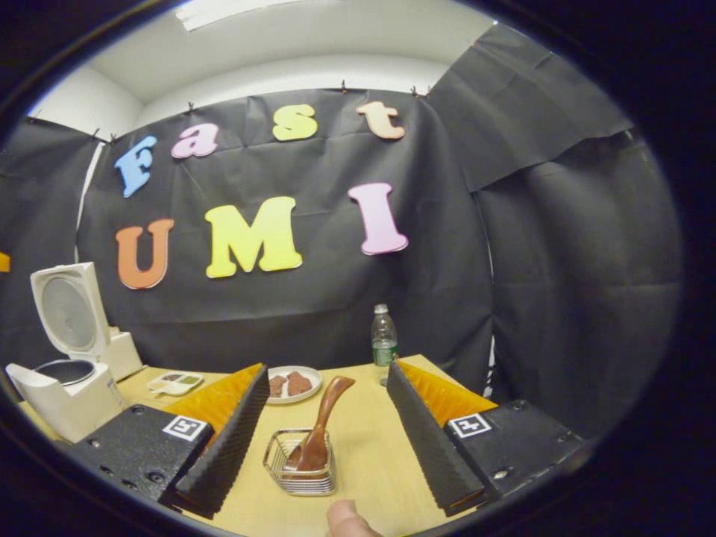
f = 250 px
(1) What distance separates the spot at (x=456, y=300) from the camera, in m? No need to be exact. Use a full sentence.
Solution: From the viewpoint of this photo, the spot at (x=456, y=300) is 0.87 m away.
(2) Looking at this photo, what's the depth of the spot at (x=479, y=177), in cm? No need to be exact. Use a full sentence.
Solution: The distance from the camera to the spot at (x=479, y=177) is 85 cm.
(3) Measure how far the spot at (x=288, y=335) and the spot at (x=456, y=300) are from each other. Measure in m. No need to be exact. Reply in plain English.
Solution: Straight-line distance, the spot at (x=288, y=335) to the spot at (x=456, y=300): 0.65 m.
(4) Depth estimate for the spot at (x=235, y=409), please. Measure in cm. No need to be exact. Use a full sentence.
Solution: The distance between the lens and the spot at (x=235, y=409) is 8 cm.
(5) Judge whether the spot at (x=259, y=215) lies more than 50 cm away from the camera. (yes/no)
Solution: yes
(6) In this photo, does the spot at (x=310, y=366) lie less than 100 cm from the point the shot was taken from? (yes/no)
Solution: yes
